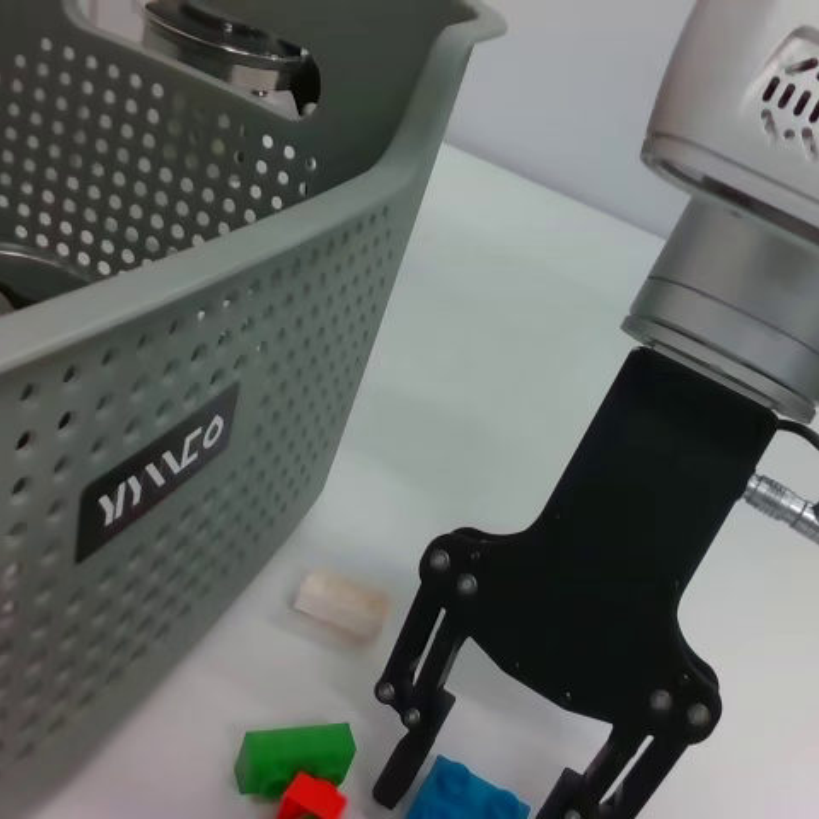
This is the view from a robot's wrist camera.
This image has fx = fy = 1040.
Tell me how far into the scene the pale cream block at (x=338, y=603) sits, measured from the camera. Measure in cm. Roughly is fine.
35 centimeters.
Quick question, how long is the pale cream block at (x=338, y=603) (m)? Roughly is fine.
0.03 meters.
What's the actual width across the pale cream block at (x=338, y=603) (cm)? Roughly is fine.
2 centimeters.
